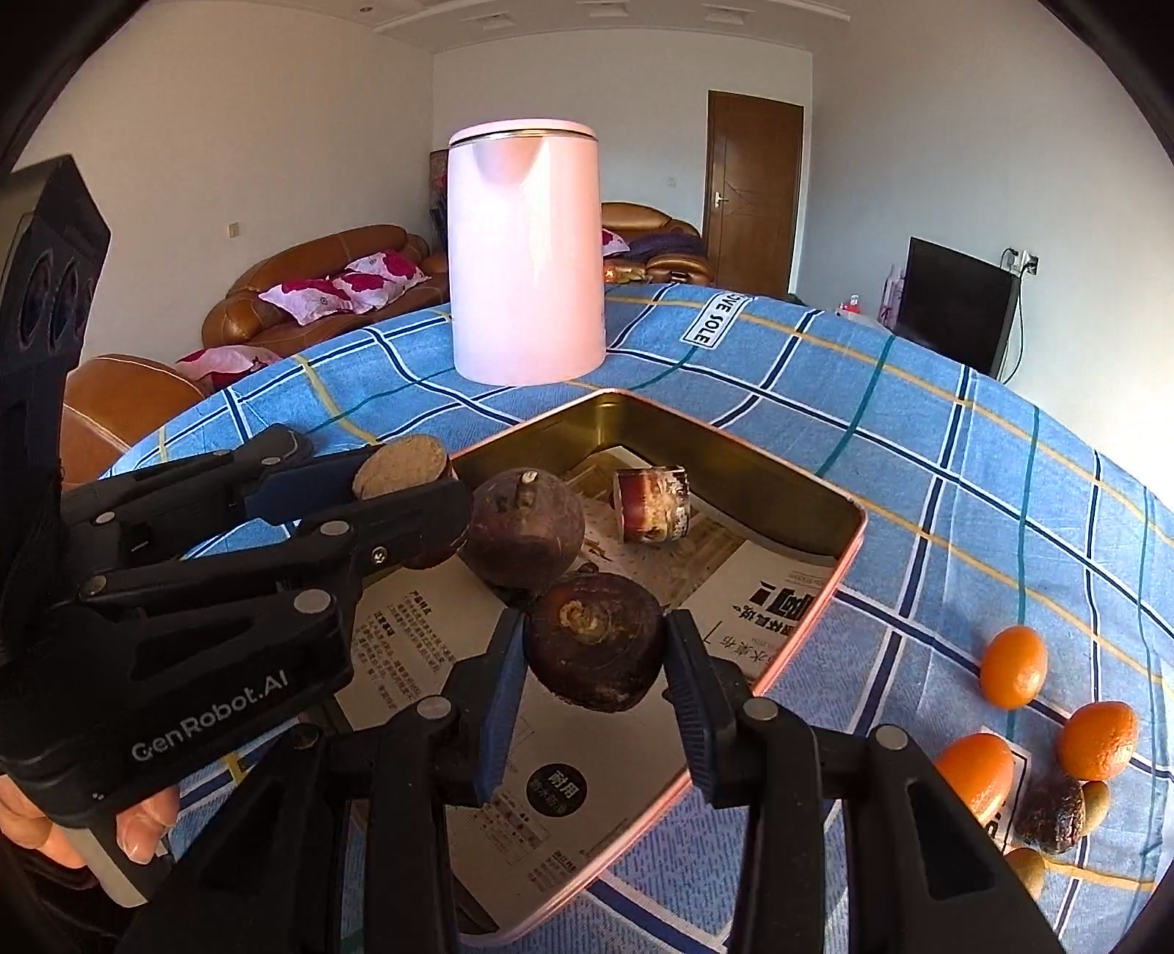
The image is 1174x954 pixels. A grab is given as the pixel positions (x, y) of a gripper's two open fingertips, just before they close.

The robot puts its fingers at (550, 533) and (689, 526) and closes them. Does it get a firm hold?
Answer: No

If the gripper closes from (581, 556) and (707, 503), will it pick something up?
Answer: No

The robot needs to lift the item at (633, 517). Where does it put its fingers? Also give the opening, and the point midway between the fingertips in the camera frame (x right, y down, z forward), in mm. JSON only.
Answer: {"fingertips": [[597, 531], [694, 516]], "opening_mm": 47, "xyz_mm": [25, 8, 206]}

